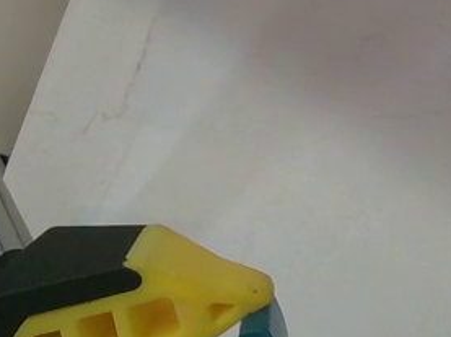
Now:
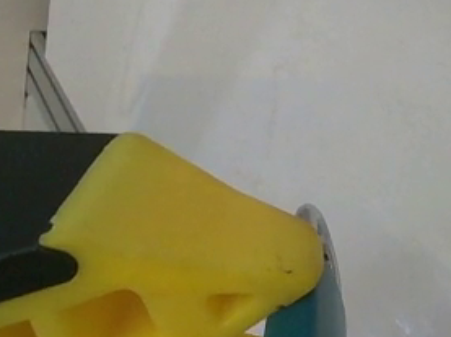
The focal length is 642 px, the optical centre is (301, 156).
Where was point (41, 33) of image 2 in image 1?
[0, 156]
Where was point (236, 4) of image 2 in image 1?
[222, 164]
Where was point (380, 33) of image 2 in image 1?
[343, 205]
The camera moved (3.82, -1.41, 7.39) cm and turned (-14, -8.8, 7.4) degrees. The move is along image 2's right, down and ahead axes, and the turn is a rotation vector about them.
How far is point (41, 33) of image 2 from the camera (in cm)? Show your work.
In image 1: (0, 156)
Lens distortion: small
Without the rotation = (0, 156) rotated by (14, 8.8, -7.4) degrees = (100, 33)
Parallax in x = 100 - 41 = 59 px
Pixels from centre = 100 - 301 = -201 px
Depth = (focal length × move right - pixels from centre × move ahead) / parallax = (642 × 3.82 - (-201) × 7.39) / 59 = (2452.44 - (-1485.39)) / 59 = 3937.83 / 59 = 66.7 cm
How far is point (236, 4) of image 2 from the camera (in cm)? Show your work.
In image 1: (222, 164)
Lens distortion: small
Without the rotation = (222, 164) rotated by (14, 8.8, -7.4) degrees = (312, 9)
Parallax in x = 312 - 236 = 76 px
Pixels from centre = 312 - 301 = 11 px
Depth = (focal length × move right - pixels from centre × move ahead) / parallax = (642 × 3.82 - 11 × 7.39) / 76 = (2452.44 - 81.29) / 76 = 2371.15 / 76 = 31.2 cm
